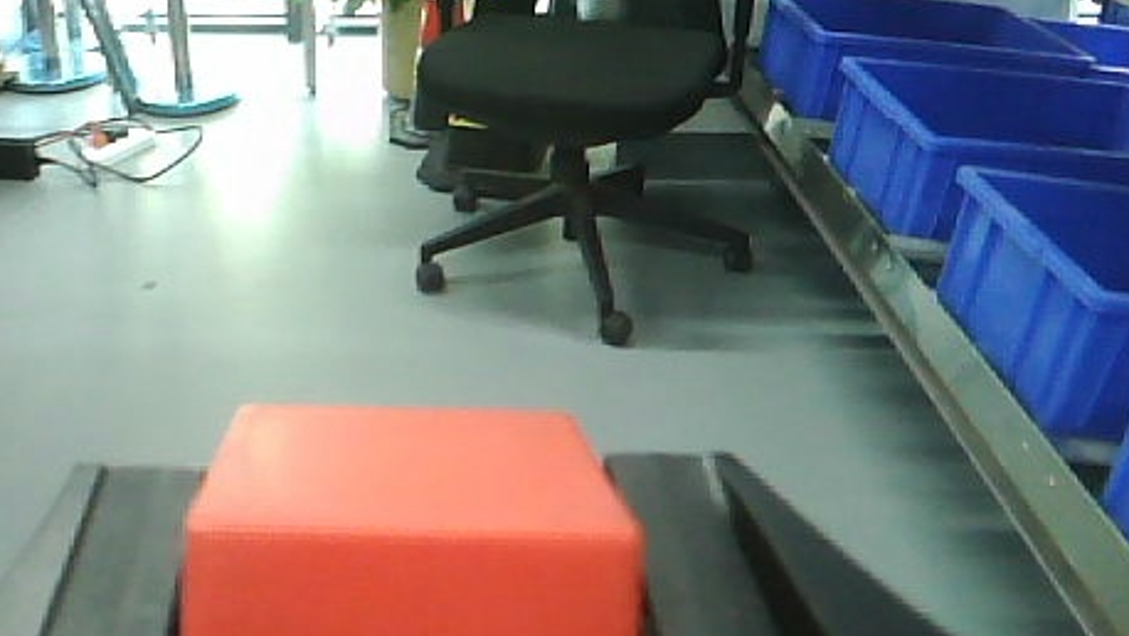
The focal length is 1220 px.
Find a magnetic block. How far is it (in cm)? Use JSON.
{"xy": [415, 580], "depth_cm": 8.2}
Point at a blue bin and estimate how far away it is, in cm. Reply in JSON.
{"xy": [1061, 272], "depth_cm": 119.1}
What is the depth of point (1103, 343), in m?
1.167
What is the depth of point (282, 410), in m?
0.099
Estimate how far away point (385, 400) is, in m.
1.898
